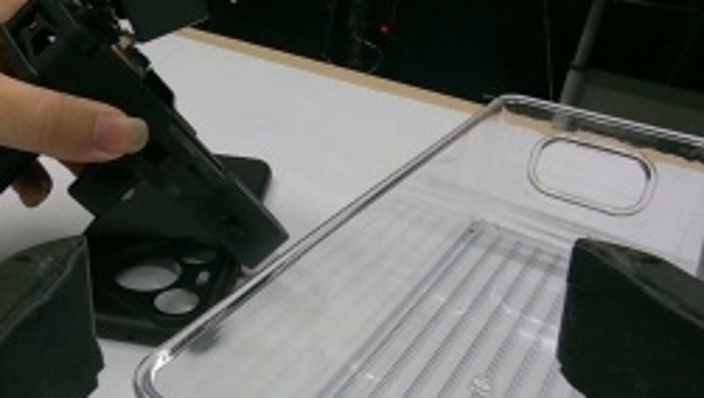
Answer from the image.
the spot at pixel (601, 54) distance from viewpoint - 66 inches.
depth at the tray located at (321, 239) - 7 inches.
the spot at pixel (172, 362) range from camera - 5 inches.
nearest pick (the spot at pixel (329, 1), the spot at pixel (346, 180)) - The spot at pixel (346, 180).
